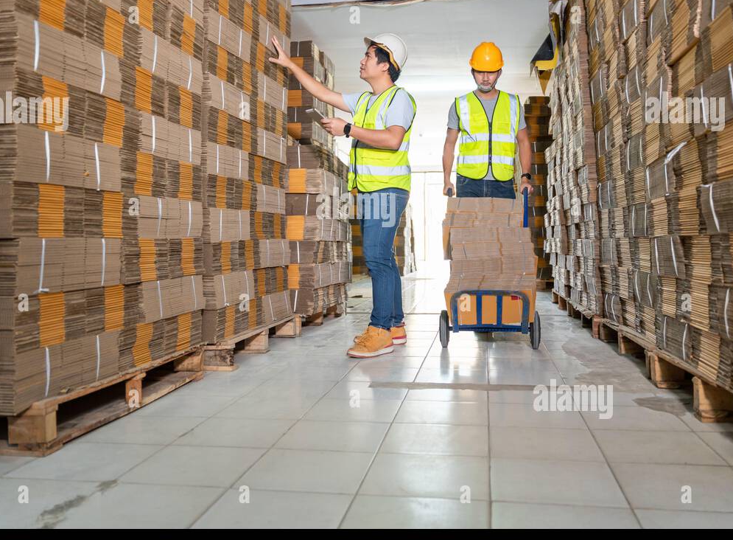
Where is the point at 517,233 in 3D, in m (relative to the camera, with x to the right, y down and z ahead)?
(1.30, -0.32, 5.73)

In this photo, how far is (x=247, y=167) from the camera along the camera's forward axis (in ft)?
18.3

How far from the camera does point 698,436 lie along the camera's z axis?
10.8 ft

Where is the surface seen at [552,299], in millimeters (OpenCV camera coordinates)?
(2925, 463, 10492)

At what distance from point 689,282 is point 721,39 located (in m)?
1.33

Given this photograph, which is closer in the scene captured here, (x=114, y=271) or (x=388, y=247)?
(x=114, y=271)

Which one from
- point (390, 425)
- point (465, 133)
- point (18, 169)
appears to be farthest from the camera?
point (465, 133)

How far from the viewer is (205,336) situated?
196 inches

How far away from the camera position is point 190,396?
4.24 metres

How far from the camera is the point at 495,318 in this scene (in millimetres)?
5827

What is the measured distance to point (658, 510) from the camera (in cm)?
238

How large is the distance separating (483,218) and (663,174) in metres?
1.80

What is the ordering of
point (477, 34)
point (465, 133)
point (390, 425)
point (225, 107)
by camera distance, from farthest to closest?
point (477, 34) → point (465, 133) → point (225, 107) → point (390, 425)

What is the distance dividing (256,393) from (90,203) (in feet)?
5.19

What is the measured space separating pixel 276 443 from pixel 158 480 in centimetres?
65

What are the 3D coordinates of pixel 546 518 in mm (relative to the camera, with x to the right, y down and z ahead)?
(614, 848, 2316)

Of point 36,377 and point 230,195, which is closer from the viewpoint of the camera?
point 36,377

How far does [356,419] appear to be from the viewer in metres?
3.64

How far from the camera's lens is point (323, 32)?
12.2 metres

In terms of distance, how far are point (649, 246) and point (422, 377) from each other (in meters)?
1.80

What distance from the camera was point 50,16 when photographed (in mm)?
3136

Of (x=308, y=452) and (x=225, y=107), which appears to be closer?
(x=308, y=452)

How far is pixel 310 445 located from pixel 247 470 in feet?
1.35
